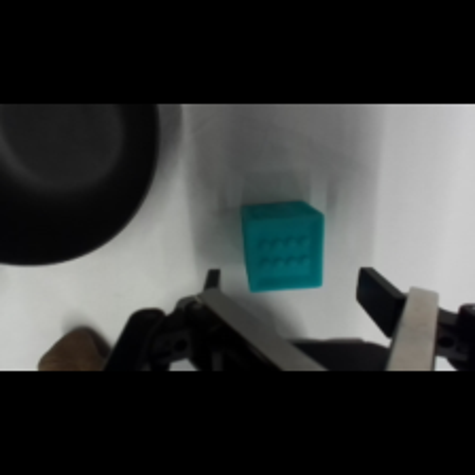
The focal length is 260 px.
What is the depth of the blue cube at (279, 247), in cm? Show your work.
True size ≈ 5.4 cm
Edge pixels: (244, 247), (323, 247)
Size in the image = 323 − 244 = 79 px
Depth = focal length × true size ÷ size in the image = 260 × 5.4 ÷ 79 = 17.8 cm
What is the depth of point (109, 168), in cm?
20.1
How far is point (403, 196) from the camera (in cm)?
21.7
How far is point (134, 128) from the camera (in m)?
0.192
